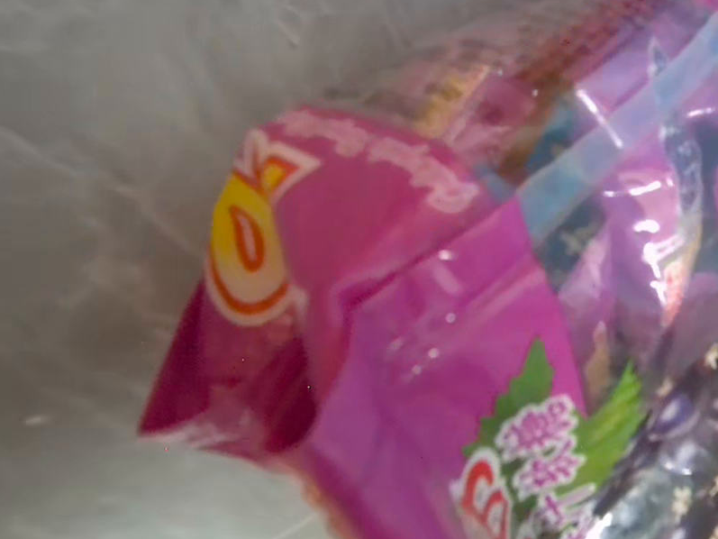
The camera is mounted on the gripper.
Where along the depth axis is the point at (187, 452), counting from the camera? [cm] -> 12.9 cm.
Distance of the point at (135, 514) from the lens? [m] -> 0.126 m.
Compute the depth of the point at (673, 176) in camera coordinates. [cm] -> 9.0 cm.
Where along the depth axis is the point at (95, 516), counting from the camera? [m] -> 0.124 m.
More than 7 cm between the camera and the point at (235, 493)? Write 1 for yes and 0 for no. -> 1
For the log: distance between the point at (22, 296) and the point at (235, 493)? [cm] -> 5.0 cm.
